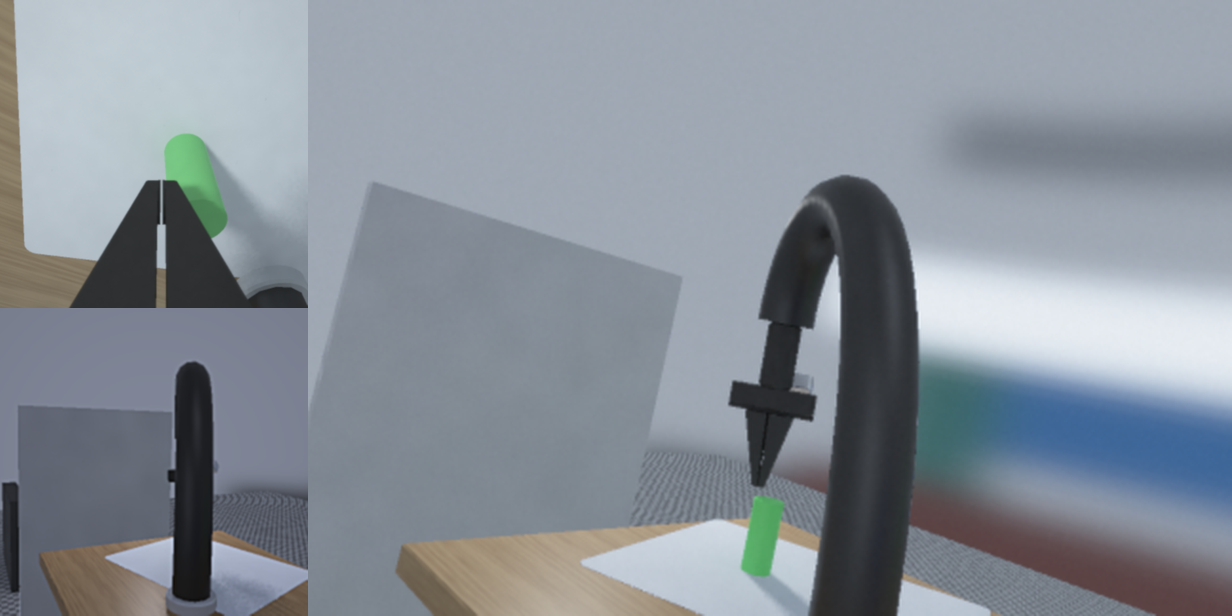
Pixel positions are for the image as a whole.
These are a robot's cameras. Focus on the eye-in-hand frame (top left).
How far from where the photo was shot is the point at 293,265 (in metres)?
0.310

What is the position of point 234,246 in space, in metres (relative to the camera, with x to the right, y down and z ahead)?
(0.086, 0.099, 0.292)

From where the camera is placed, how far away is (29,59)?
0.627ft

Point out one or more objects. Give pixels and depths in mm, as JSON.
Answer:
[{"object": "cylinder", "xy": [196, 179], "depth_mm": 169}]

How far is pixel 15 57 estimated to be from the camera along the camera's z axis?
0.627 ft

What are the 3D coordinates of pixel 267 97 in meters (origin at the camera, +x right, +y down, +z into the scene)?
(0.085, -0.042, 0.204)

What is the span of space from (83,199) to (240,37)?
18.4cm

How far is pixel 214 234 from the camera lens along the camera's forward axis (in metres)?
0.168

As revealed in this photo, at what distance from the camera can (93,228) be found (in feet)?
0.904

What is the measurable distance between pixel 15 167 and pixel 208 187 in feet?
0.542

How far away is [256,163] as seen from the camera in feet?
0.773

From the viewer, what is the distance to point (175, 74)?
0.196 m

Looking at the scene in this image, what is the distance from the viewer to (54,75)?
0.645 ft
